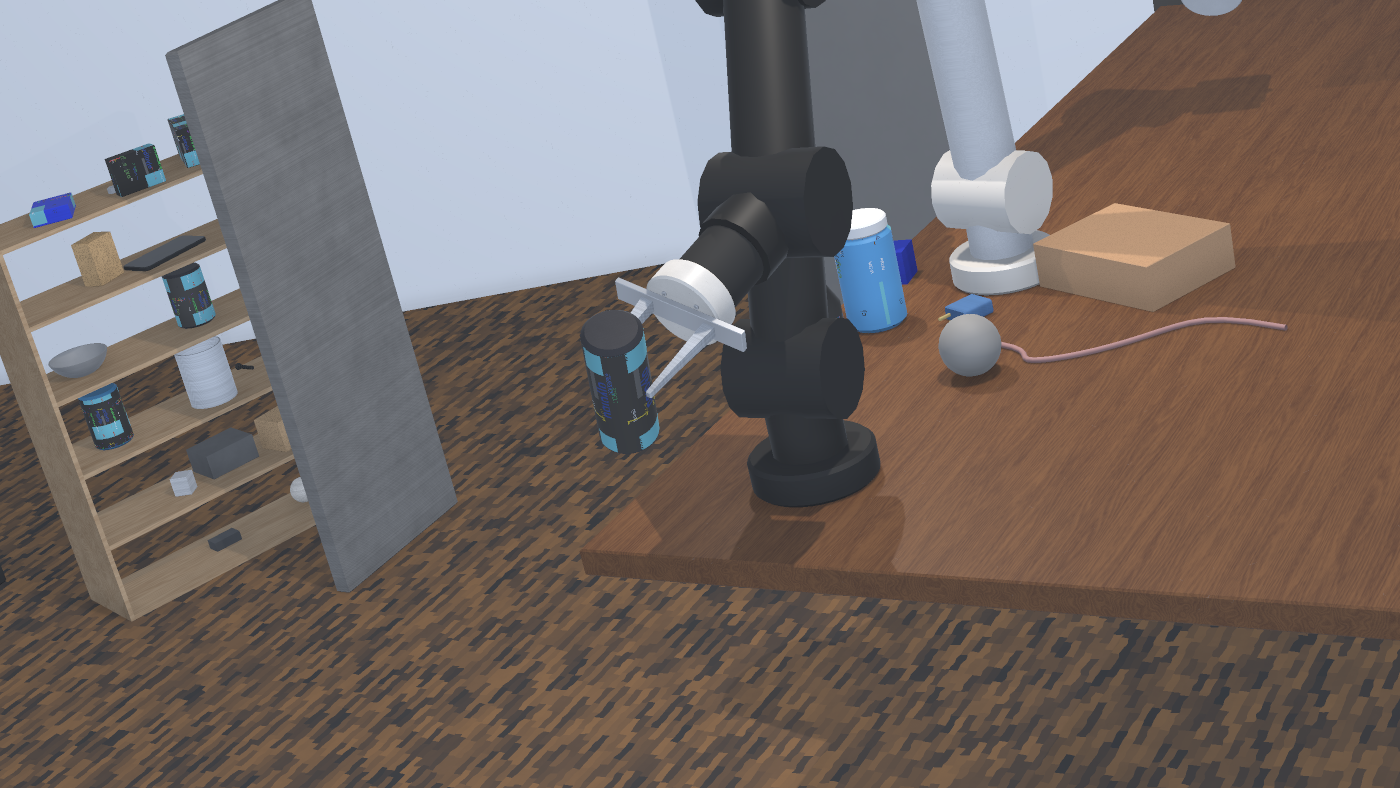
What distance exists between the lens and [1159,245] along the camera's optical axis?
2381 millimetres

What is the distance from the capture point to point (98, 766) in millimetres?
3550

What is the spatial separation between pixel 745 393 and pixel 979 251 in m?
0.538

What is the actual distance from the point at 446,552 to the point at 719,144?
4.950 feet

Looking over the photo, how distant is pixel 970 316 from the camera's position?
2281 mm

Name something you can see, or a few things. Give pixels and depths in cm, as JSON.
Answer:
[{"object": "box", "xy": [1135, 256], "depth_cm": 236.7}]

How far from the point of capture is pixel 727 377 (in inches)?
82.33

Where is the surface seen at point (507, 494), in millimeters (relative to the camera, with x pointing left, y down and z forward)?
(376, 196, 4193)

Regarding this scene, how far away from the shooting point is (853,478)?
6.878 feet

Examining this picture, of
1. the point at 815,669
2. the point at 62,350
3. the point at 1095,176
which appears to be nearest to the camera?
the point at 1095,176

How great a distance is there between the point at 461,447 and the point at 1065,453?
2.523 m

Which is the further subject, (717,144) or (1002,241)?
(717,144)

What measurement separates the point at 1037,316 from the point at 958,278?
0.466 ft

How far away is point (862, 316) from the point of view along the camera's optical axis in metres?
2.464

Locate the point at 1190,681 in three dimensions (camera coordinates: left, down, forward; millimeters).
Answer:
(-704, 412, 3079)

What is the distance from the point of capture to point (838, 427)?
6.930ft

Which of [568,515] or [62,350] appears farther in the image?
[62,350]

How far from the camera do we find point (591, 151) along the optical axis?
5.141m
